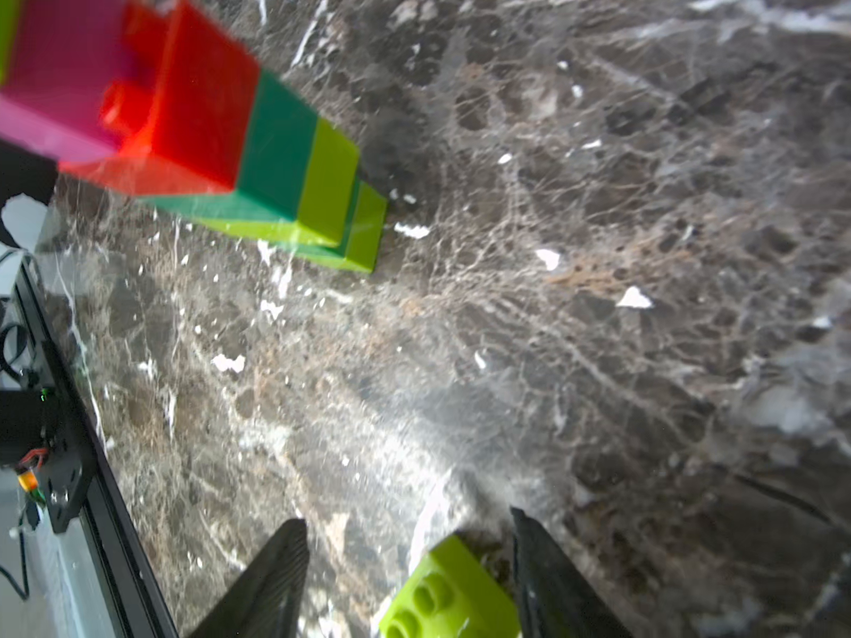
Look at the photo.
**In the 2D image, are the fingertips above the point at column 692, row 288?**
No.

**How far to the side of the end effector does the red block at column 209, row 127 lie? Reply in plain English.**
Maybe 0.046 metres left.

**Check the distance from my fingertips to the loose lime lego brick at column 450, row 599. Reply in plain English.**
Roughly 0.029 metres.

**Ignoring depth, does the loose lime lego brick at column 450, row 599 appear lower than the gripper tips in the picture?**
Yes.

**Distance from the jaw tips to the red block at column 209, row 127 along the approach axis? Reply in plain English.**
About 0.029 metres.

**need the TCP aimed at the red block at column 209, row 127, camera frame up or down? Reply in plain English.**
Looks like up.

